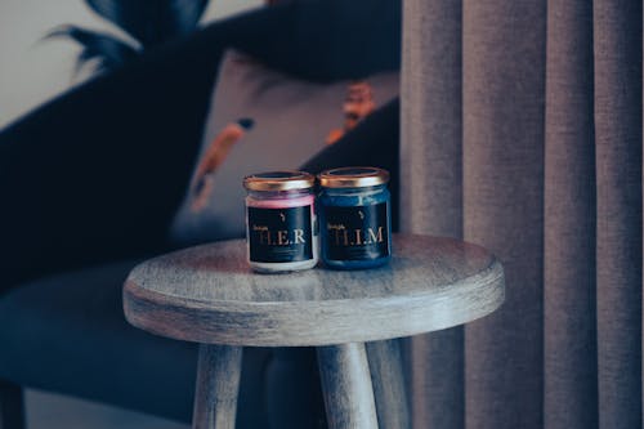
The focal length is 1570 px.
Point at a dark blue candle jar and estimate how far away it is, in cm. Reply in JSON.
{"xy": [354, 218], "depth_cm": 145.5}
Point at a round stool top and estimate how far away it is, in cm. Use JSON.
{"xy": [312, 294], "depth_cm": 138.5}
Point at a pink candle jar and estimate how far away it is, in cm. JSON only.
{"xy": [281, 220], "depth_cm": 145.3}
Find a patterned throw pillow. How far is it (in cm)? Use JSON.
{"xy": [264, 135], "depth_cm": 211.9}
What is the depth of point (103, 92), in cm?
228.0
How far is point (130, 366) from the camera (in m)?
1.865
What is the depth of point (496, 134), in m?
1.726
